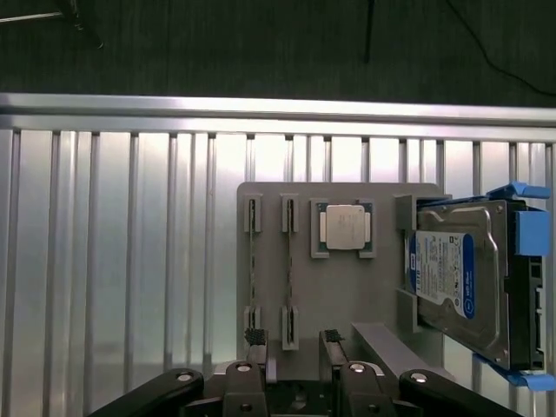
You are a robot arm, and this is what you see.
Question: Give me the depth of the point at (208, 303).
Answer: 34.6 centimeters.

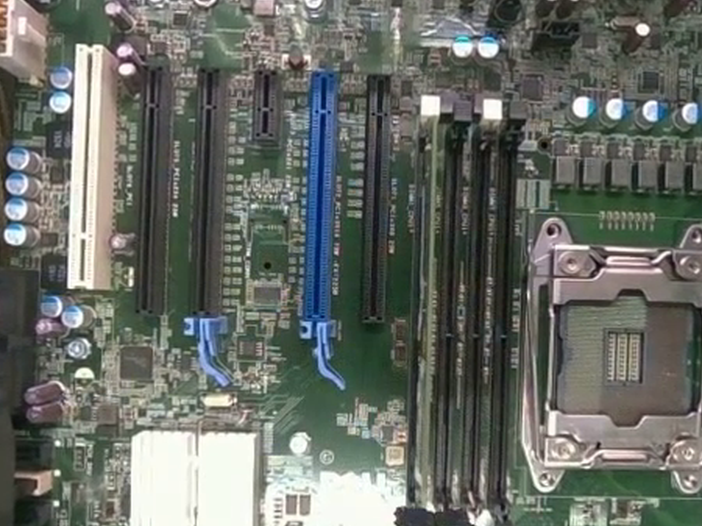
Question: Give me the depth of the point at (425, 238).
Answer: 23.4 centimeters.

